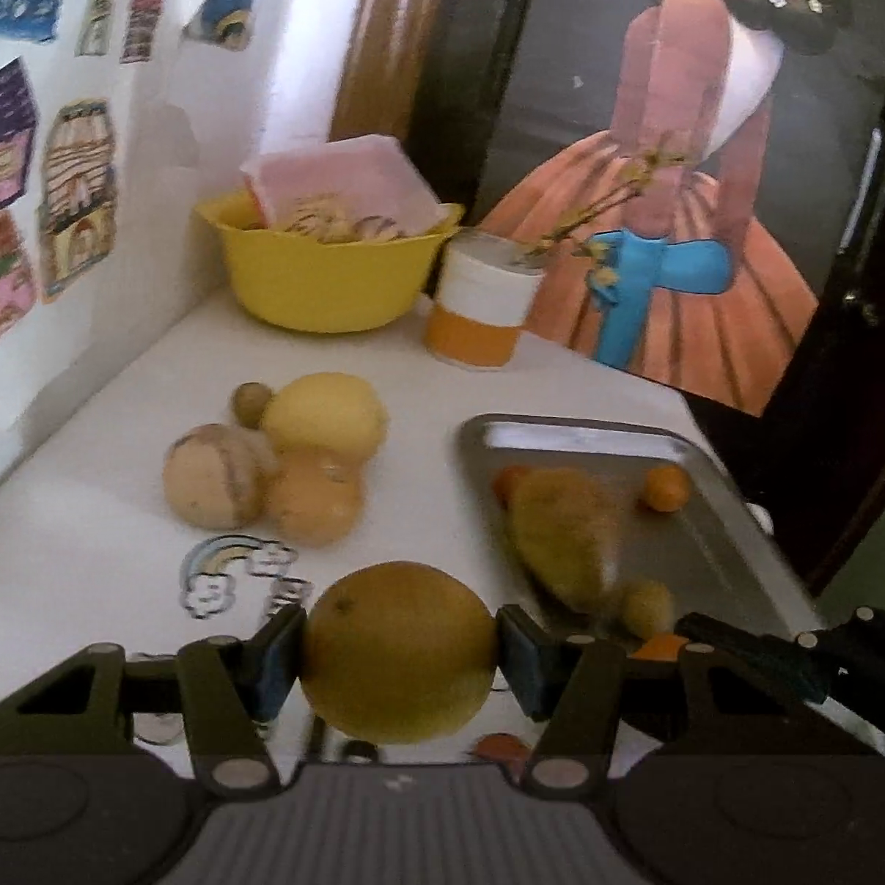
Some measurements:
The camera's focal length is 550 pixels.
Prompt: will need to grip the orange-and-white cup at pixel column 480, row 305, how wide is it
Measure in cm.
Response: roughly 7.7 cm

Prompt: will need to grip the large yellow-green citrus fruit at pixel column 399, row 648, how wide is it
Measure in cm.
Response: roughly 4.4 cm

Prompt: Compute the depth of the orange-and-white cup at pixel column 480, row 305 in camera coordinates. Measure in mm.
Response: roughly 407 mm

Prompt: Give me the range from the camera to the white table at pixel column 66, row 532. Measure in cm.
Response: roughly 21.7 cm

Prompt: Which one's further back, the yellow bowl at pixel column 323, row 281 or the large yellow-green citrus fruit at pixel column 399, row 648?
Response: the yellow bowl

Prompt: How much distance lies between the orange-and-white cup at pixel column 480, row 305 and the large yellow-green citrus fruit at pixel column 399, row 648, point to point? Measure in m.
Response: roughly 0.350 m

